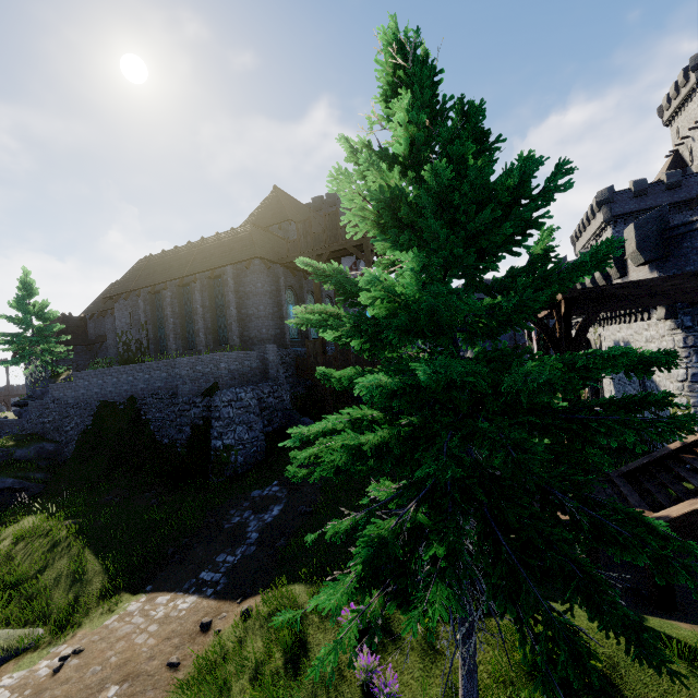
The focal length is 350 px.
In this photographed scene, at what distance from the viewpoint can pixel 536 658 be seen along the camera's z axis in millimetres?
6051

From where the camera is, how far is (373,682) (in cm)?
654

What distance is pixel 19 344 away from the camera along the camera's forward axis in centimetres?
2605

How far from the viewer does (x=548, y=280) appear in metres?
4.08

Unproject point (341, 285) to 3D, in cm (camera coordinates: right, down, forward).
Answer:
(-10, -94, 512)

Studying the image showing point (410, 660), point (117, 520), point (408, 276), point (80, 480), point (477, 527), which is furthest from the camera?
point (80, 480)

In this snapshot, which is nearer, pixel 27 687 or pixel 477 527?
pixel 477 527

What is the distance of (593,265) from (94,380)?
27.1 meters

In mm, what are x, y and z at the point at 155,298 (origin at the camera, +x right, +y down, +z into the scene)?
(-14881, -3898, 26828)

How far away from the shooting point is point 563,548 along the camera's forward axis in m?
3.48

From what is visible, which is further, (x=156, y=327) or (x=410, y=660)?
(x=156, y=327)

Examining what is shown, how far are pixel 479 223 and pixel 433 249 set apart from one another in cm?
57

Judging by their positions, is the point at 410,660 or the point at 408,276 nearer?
the point at 408,276

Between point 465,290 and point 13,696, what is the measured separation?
1311 cm

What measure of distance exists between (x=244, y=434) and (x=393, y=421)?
45.6 feet

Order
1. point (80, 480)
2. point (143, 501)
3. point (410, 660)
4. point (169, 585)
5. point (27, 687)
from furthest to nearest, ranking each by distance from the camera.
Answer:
point (80, 480) → point (143, 501) → point (169, 585) → point (27, 687) → point (410, 660)

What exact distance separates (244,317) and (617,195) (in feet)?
151

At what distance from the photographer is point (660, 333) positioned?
16.6 m

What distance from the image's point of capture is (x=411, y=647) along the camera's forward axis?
23.5 feet

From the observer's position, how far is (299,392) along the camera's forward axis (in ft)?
77.3

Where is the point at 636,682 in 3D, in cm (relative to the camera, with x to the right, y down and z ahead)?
(464, 538, 564)

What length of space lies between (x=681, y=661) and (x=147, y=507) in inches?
675

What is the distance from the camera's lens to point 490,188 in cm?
363
